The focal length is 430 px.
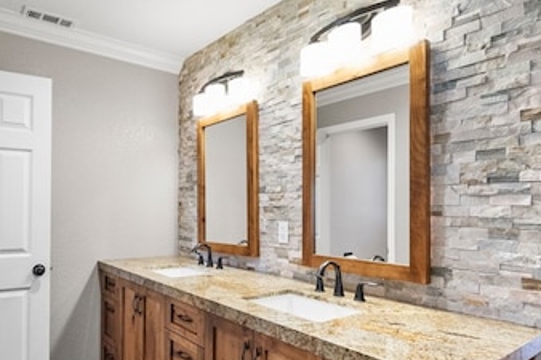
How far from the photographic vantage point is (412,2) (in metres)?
1.96

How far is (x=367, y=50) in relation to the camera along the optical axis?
2.06m

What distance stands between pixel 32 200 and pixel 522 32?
2.55m

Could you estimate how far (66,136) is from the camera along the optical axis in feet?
9.27

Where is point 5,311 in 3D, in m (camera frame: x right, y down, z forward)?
(-1.58, 0.78, 2.30)

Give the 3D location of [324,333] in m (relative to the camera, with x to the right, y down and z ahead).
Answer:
(0.16, 0.49, 1.35)

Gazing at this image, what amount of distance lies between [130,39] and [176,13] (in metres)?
0.53

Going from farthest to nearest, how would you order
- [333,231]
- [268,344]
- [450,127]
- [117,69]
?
[117,69] → [333,231] → [450,127] → [268,344]

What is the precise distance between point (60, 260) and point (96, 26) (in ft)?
5.26

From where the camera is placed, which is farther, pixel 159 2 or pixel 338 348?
pixel 159 2

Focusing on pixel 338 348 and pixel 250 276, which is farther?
pixel 250 276

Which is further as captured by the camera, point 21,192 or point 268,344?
point 21,192

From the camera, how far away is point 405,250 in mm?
1846

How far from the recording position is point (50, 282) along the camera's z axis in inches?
104

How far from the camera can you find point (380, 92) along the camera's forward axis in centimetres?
201

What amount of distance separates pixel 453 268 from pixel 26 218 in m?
2.31

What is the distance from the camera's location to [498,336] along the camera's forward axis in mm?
1406

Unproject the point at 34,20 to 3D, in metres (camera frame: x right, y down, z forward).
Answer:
(-1.53, -1.03, 2.65)

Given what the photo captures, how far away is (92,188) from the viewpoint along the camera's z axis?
9.60 ft

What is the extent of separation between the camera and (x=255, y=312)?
1567mm

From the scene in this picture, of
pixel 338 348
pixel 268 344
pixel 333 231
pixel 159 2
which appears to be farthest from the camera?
pixel 159 2

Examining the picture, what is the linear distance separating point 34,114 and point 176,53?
1240 mm

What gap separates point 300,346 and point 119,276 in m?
1.64
